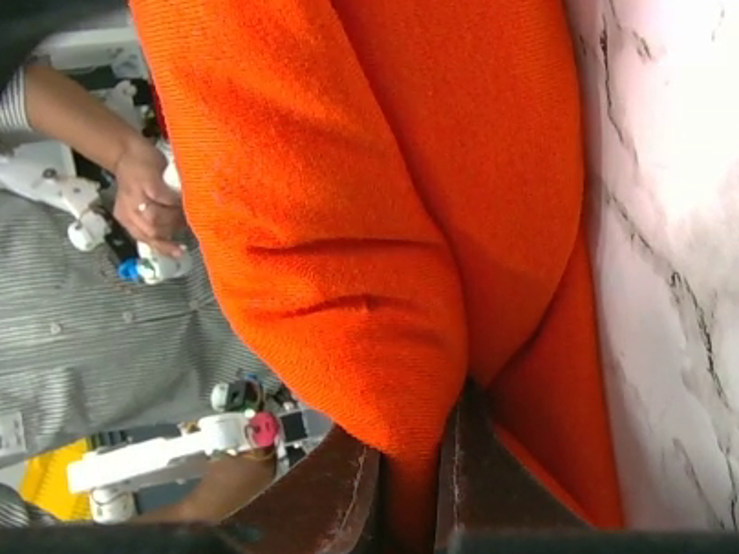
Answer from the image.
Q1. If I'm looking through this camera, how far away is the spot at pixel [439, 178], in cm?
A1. ~11.3 cm

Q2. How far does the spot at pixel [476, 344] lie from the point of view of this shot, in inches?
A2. ~4.9 in

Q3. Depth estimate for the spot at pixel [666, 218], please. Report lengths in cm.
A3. ~9.8 cm

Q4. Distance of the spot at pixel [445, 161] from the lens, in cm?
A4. ~11.3 cm

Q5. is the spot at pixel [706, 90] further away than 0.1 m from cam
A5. no

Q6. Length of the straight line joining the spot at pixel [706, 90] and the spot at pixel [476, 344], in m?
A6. ~0.057 m

